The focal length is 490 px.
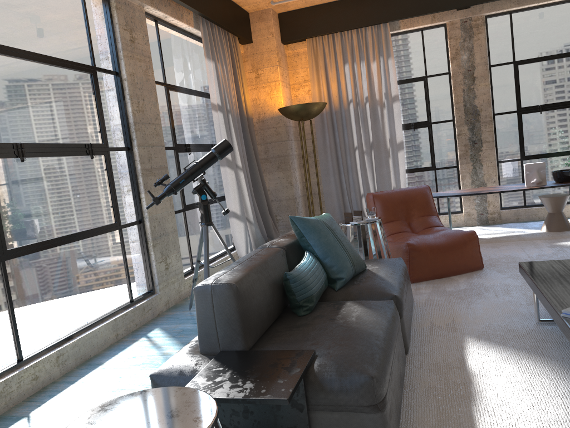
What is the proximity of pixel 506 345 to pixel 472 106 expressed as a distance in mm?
4510

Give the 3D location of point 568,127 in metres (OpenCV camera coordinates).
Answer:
(3.61, -1.10, 6.27)

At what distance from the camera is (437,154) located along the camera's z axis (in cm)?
675

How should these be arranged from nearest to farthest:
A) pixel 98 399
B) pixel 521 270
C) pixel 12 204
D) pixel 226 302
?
pixel 226 302 → pixel 98 399 → pixel 12 204 → pixel 521 270

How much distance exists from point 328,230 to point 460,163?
419 centimetres

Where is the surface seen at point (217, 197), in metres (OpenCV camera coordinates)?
(-0.79, -0.20, 5.81)

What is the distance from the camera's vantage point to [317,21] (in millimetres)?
6692

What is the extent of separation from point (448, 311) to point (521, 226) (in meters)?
3.34

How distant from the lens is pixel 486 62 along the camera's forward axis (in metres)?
6.35

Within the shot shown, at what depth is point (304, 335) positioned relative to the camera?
87.2 inches

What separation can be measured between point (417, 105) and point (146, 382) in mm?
5287

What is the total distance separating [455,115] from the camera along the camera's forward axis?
6.56m

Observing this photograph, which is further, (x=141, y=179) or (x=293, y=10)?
(x=293, y=10)

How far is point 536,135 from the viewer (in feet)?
21.0

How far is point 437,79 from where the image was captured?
6629mm

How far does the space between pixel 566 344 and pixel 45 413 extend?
9.16 feet

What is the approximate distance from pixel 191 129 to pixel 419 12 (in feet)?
11.0

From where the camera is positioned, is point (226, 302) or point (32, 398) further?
point (32, 398)

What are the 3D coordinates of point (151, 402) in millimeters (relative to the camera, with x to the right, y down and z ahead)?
(-411, 579, 1521)

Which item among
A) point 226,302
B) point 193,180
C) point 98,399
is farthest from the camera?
point 193,180

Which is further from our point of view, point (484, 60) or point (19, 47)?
point (484, 60)

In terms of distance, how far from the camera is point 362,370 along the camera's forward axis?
5.97 ft

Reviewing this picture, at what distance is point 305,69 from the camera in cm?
704
